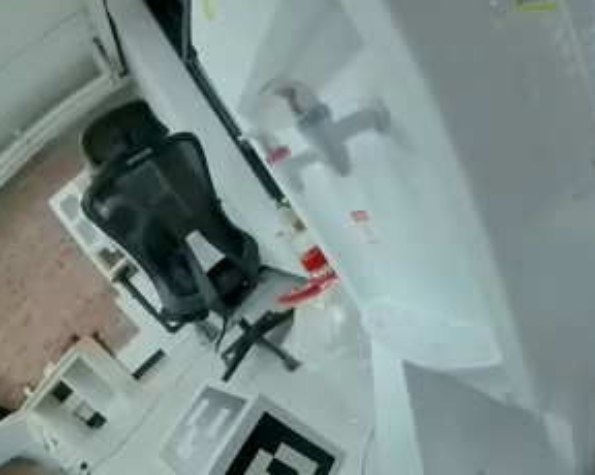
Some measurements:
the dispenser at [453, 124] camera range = 14 cm
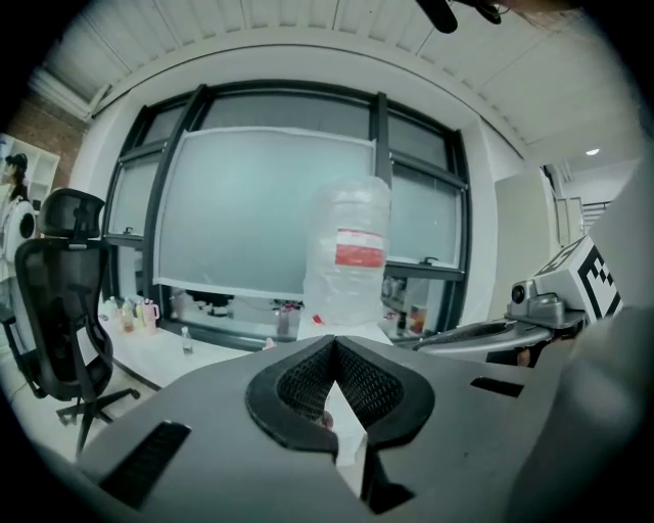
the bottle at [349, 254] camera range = 42 cm
